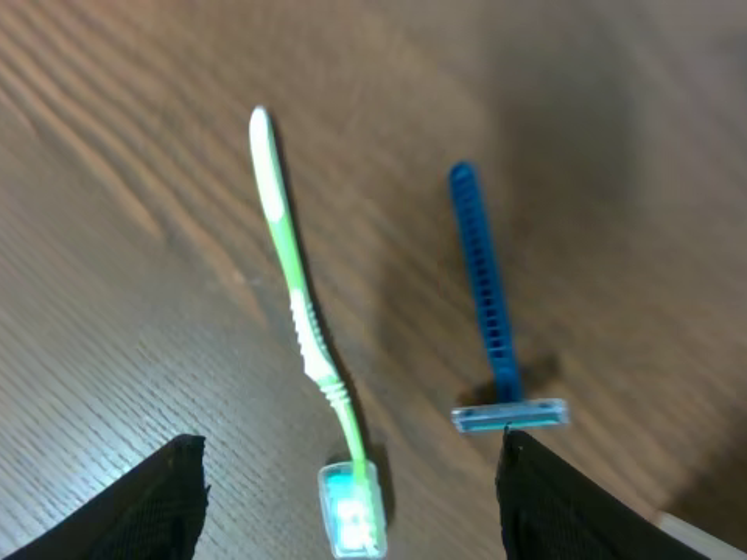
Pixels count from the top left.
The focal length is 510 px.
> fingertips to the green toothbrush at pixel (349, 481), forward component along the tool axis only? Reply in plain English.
Moving straight along its axis, the tool tip reaches the level of the green toothbrush at pixel (349, 481) after 7.6 centimeters.
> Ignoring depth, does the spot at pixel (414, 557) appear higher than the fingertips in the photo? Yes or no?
No.
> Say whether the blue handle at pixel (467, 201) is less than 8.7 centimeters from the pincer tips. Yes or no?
No.
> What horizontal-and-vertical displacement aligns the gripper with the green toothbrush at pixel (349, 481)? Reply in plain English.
Relative to where the gripper currently aims, the green toothbrush at pixel (349, 481) lies 0.4 centimeters to the right and 9.0 centimeters down.
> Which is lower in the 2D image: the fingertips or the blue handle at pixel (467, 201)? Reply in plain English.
The fingertips are lower in the 2D image.
